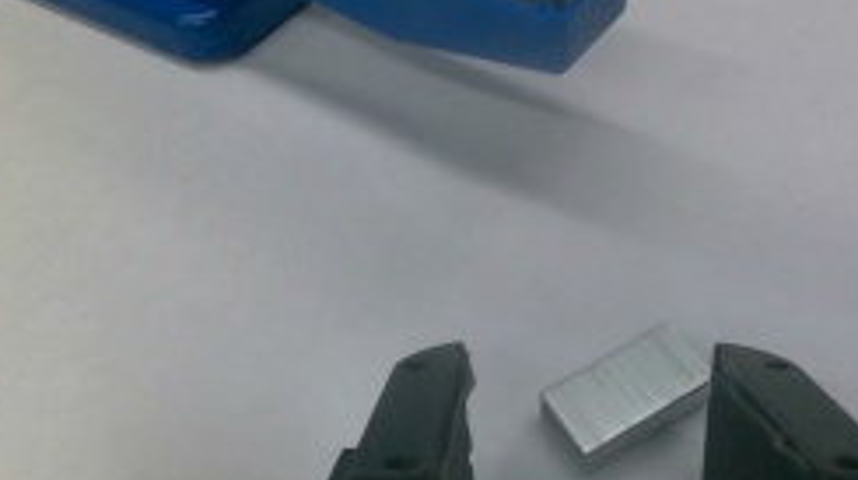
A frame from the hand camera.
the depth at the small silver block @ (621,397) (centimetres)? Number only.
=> 11.9
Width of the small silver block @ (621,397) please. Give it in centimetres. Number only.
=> 1.4
